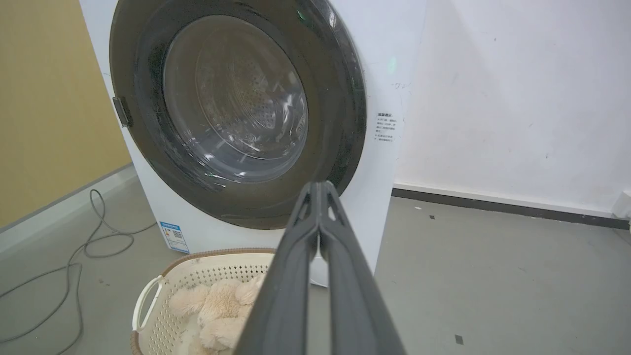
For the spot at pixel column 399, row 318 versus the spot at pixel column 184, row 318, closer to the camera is the spot at pixel column 184, row 318.
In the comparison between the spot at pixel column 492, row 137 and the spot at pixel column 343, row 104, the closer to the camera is the spot at pixel column 343, row 104.
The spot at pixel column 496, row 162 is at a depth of 34.5 inches.
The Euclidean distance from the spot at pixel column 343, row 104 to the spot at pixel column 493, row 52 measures 27.4 inches.
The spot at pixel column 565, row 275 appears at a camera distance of 27.5 inches.
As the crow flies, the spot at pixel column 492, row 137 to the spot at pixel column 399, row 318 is 27.3 inches.
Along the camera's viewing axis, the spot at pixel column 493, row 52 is 28.4 inches out.
